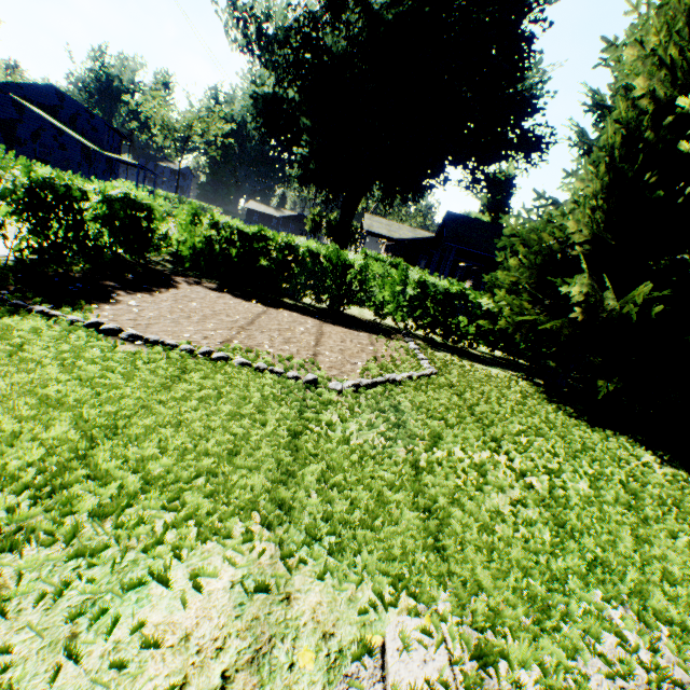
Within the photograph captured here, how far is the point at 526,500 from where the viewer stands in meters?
3.47

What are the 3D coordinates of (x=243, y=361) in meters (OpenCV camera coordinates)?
(-1.41, 0.23, 4.76)

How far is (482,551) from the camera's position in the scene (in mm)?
2684

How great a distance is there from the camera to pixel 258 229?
9.61 meters

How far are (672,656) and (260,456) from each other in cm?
322

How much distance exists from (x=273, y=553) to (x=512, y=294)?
26.9 feet

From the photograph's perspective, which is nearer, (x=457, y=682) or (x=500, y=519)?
(x=457, y=682)

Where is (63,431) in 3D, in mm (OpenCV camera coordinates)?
(-2179, 671, 2666)

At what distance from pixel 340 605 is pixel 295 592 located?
10.6 inches

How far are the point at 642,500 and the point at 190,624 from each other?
5156mm

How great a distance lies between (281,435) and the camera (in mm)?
3506

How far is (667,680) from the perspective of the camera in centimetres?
213

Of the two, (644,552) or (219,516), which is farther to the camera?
(644,552)

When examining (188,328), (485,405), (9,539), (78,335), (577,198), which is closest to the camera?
(9,539)

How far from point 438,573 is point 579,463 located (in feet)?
11.5

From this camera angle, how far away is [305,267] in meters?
9.73

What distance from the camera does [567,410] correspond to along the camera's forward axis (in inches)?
282

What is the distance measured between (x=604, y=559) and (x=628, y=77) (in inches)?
332

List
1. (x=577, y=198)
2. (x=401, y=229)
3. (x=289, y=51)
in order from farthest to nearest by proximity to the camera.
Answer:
(x=401, y=229) > (x=289, y=51) > (x=577, y=198)

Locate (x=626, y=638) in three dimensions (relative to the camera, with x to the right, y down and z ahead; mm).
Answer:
(1883, 1963, 2305)

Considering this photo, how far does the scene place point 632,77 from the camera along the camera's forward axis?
6551 millimetres

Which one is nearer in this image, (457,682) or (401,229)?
(457,682)

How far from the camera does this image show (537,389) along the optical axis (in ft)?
27.2
